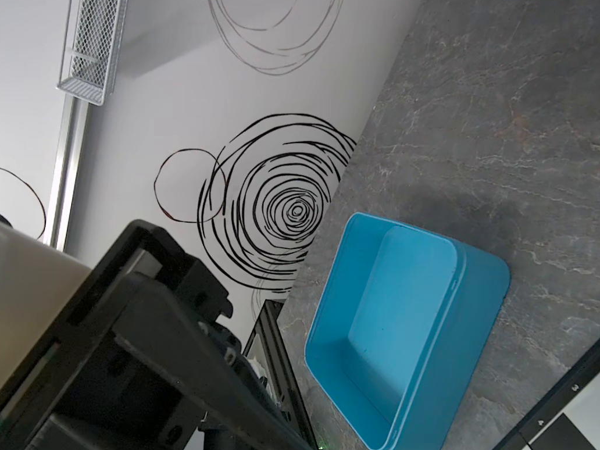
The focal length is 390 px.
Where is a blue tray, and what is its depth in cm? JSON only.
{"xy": [413, 296], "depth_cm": 41.2}
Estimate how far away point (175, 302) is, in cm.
12.0
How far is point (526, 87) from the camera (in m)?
0.345
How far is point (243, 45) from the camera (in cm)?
56.1
